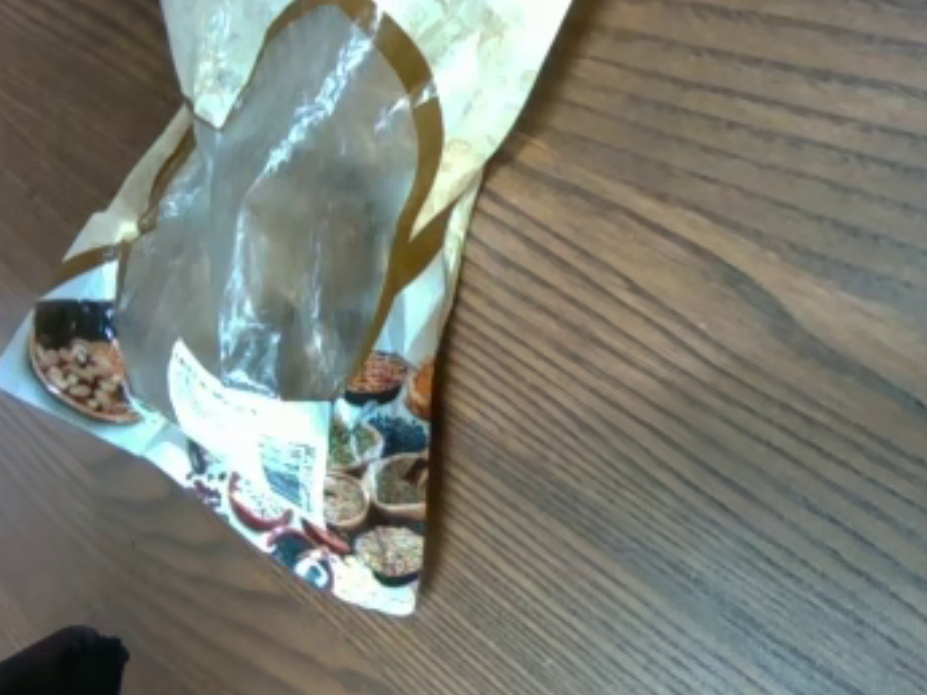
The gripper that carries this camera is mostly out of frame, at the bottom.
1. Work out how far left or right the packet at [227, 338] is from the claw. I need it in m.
Left: 0.082 m.
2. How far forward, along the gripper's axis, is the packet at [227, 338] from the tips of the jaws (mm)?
111 mm.
